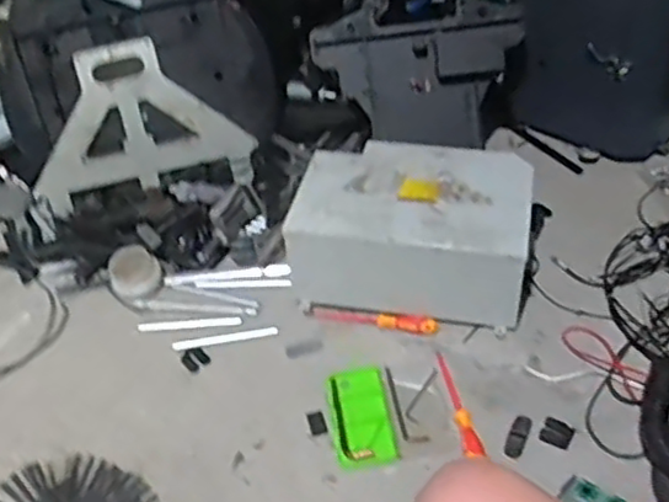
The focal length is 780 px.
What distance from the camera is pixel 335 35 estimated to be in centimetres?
169.8

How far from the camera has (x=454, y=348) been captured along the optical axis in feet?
4.730

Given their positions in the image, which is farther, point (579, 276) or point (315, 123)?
point (315, 123)

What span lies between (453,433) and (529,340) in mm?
250

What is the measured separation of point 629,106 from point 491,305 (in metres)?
0.674

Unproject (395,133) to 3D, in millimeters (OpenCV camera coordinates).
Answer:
(137, -265, 1767)

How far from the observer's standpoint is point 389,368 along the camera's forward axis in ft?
4.839

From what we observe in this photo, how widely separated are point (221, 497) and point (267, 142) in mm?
808

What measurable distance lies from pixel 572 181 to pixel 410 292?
0.619m

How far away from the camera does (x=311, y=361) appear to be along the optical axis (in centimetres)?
146.3

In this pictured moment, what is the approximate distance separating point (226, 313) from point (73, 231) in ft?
1.410

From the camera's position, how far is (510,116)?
76.57 inches

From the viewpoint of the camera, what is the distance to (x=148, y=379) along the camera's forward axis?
1.447m

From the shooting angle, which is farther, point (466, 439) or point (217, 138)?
point (217, 138)

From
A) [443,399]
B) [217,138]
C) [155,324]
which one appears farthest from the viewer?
[217,138]

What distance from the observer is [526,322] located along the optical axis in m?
1.449

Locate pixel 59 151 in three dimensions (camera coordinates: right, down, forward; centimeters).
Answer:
(-59.8, -21.5, 171.1)

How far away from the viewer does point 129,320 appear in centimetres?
158.0

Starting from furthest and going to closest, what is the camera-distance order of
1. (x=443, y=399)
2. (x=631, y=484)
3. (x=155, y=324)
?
(x=155, y=324) > (x=443, y=399) > (x=631, y=484)

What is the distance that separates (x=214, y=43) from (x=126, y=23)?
7.48 inches

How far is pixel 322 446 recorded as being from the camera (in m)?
1.317

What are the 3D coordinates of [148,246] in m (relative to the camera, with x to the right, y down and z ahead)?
(-0.390, -0.009, 1.643)

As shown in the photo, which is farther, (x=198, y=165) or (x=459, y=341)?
(x=198, y=165)
